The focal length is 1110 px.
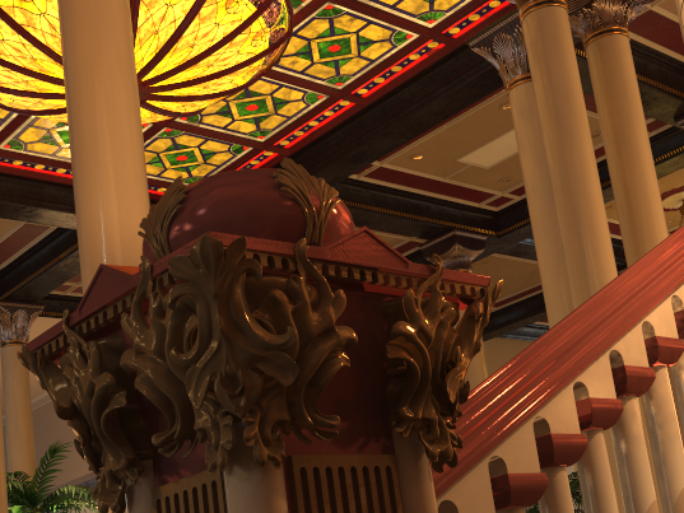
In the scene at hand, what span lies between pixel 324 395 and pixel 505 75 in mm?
8758

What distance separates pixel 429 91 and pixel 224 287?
10.0 metres

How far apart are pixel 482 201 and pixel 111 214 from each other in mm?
9891

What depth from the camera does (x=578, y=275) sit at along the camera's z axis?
793 cm

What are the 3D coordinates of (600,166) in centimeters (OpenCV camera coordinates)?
(321, -110, 1395)

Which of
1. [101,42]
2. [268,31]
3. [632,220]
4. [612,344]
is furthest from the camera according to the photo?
[268,31]

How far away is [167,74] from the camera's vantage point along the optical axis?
9325 mm

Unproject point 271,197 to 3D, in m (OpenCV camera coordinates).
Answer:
(-0.09, -0.07, 1.44)

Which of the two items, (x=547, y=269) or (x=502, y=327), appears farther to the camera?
(x=502, y=327)

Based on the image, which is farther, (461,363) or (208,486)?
(461,363)

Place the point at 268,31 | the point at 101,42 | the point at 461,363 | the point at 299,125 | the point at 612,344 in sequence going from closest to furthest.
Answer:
the point at 461,363, the point at 612,344, the point at 101,42, the point at 268,31, the point at 299,125

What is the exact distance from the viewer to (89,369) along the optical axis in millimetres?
1388

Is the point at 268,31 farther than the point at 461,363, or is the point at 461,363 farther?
the point at 268,31

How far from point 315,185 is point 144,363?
34 cm

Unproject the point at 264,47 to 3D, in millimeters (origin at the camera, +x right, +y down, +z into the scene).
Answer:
(-675, -1752, 9743)

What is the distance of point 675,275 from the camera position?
7.51ft

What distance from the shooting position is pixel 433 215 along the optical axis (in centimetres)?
1434

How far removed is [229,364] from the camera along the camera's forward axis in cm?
124

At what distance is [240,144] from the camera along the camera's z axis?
39.0ft

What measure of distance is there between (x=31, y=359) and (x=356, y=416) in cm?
45

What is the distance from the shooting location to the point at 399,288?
4.68 ft

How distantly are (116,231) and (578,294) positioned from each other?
12.7ft

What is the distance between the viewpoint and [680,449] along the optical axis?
83.6 inches
